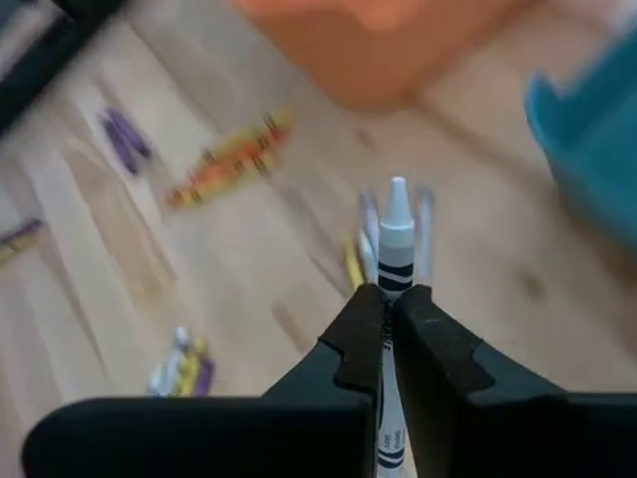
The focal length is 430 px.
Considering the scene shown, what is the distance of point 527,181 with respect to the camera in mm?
239

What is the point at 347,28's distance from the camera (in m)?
0.22

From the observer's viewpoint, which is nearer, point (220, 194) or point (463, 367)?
point (463, 367)

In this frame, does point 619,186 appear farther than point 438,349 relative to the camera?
Yes

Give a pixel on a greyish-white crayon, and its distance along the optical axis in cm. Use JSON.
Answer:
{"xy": [396, 227], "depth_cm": 10.0}

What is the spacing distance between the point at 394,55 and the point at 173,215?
214 millimetres

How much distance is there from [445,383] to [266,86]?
336 millimetres

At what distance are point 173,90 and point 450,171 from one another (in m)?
0.28

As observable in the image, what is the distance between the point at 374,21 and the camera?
0.23m

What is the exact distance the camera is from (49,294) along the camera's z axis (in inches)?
15.73

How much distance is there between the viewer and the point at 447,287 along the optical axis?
0.792ft

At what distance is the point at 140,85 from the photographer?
443 mm

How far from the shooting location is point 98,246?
1.280 ft

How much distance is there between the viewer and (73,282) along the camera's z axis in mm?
390

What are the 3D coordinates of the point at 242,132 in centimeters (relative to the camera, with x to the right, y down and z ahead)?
(-6.0, -8.6, 35.1)

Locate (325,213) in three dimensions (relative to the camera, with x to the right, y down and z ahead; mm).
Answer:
(6, -18, 294)

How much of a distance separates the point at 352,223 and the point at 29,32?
21.55 inches

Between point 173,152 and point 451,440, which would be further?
point 173,152
